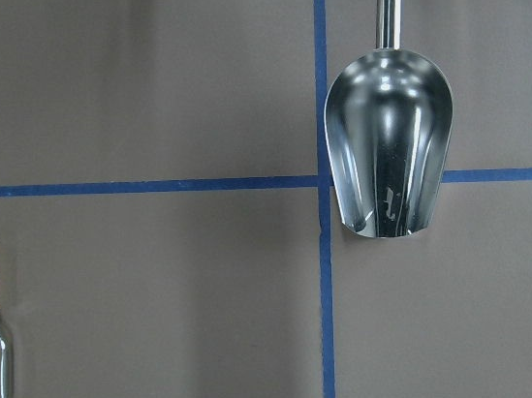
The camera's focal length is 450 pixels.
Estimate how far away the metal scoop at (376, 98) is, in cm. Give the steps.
Real size ≈ 9.3 cm
Opposite edges: (327, 98), (451, 98)
Apparent size = 451 − 327 = 124 px
Distance = focal length × real size ÷ apparent size = 450 × 9.3 ÷ 124 = 33.8 cm
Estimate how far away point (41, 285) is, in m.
0.403
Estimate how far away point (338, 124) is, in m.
0.351
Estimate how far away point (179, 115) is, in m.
0.400
